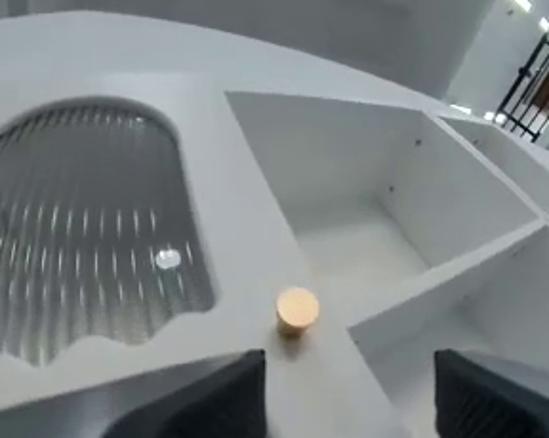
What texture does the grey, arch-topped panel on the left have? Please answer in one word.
Ridged
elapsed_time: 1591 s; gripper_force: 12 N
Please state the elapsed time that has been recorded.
1591 s
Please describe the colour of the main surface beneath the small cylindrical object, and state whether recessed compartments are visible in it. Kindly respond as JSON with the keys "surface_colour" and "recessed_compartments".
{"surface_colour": "white", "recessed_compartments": true}
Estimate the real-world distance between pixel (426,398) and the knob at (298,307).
Roughly 36.2 centimetres
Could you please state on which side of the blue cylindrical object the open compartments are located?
The open compartments are to the right of the cylindrical object, which is tan rather than blue.
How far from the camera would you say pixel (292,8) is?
Roughly 402.2 centimetres
